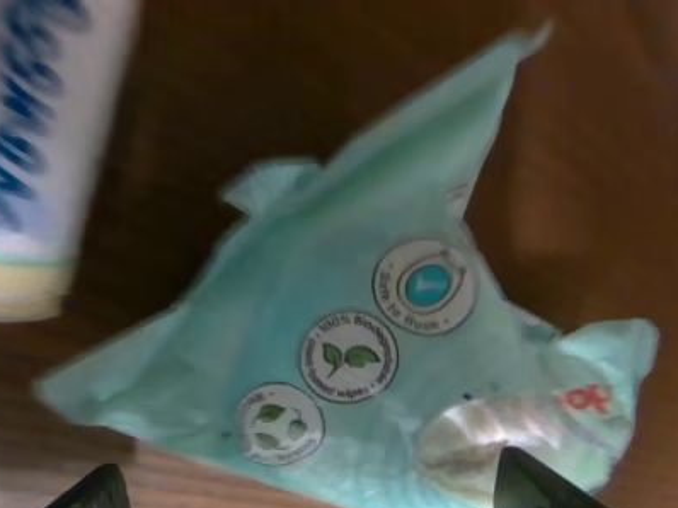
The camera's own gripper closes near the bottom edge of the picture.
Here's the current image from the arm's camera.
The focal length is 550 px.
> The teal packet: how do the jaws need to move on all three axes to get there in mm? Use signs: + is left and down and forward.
-7, -26, 1
